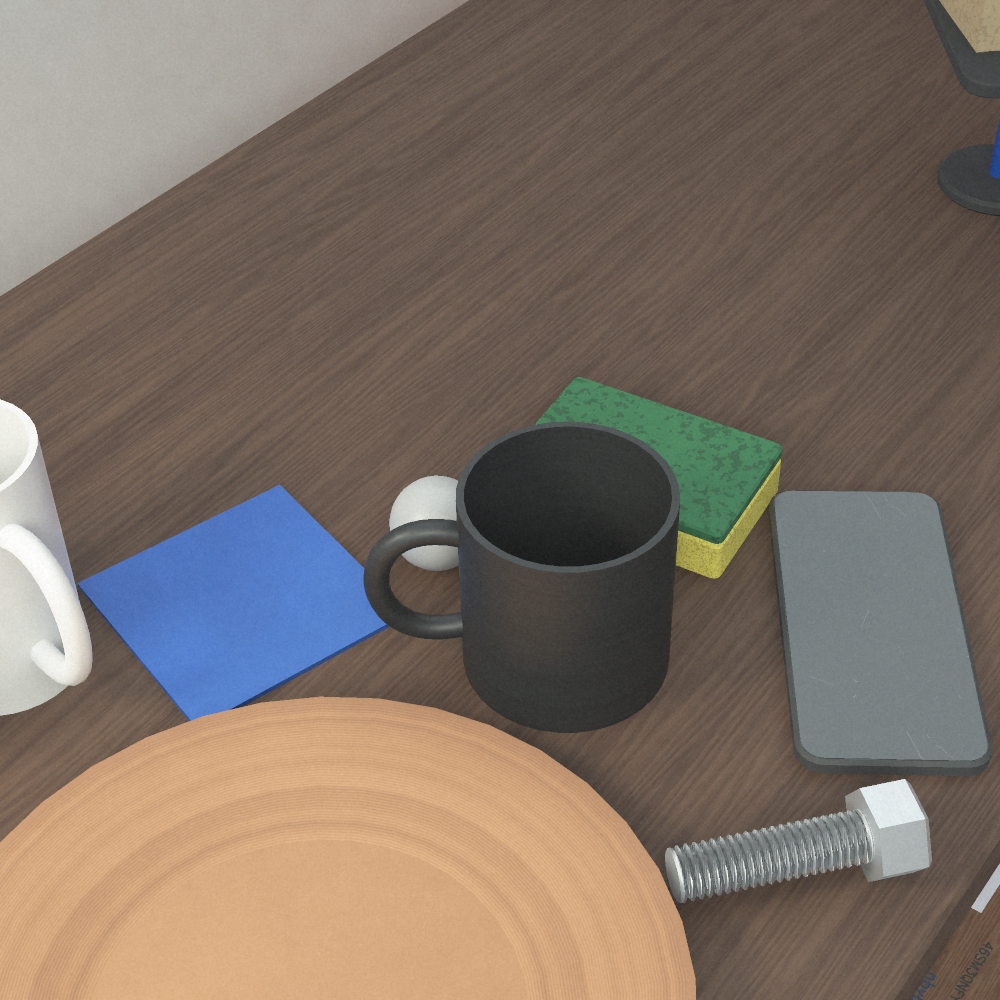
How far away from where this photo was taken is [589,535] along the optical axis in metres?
0.72

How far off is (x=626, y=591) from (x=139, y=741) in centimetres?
18.9

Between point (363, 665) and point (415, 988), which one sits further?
point (363, 665)

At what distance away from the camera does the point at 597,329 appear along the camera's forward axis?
0.88 meters

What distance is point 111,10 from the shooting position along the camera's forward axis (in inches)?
41.79

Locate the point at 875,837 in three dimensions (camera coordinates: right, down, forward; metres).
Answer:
(0.130, 0.117, 0.617)

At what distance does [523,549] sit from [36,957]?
0.810ft

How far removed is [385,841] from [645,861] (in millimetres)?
96

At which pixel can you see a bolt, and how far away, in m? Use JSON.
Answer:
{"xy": [814, 845], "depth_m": 0.617}

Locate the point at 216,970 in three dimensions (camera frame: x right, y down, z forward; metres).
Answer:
(-0.097, 0.160, 0.606)

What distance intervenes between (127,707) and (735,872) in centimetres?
24.8

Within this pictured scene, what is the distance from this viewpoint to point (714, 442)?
77.0 centimetres

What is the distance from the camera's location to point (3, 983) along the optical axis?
593 millimetres

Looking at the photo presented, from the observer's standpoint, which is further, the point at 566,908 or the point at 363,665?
the point at 363,665

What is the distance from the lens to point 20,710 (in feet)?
2.29

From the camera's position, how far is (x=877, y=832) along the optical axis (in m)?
0.61

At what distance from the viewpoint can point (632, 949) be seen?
0.60 m

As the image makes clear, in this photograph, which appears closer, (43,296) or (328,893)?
(328,893)

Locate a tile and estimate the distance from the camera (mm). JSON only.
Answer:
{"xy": [237, 604], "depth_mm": 737}
